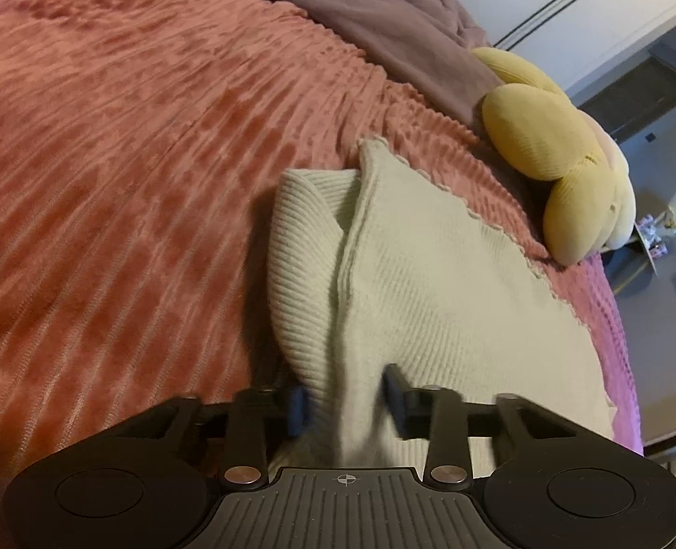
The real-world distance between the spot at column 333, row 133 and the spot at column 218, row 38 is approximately 0.124 meters.
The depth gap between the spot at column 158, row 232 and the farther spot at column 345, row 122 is 0.127 meters.
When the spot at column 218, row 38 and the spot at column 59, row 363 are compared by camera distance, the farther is the spot at column 218, row 38.
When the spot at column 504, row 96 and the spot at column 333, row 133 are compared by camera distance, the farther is the spot at column 504, row 96.
